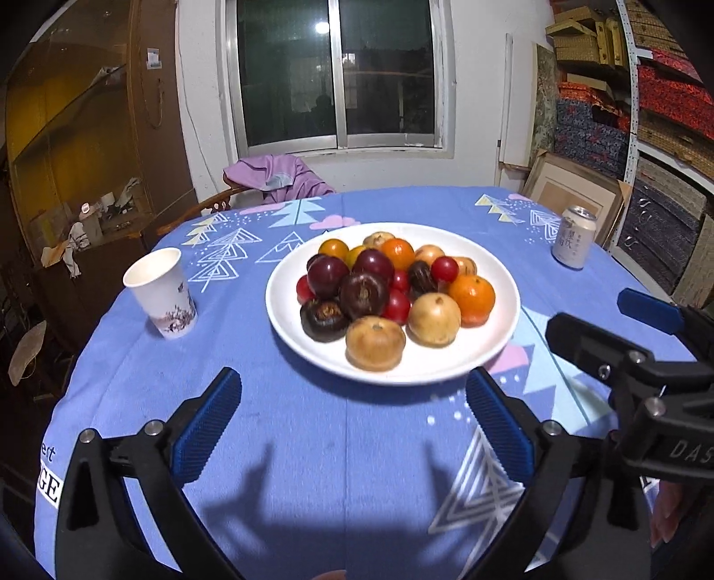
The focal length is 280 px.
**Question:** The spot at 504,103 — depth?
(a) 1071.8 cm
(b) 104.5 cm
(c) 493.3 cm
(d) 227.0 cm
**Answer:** b

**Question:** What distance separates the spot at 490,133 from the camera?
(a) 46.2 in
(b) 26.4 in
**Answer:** a

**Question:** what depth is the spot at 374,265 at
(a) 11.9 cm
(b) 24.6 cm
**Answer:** b

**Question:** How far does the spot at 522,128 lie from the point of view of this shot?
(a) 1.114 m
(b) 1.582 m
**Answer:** a

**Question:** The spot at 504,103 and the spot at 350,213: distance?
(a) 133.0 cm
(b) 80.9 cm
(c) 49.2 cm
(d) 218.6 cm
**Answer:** a

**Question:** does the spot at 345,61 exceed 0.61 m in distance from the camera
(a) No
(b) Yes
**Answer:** b

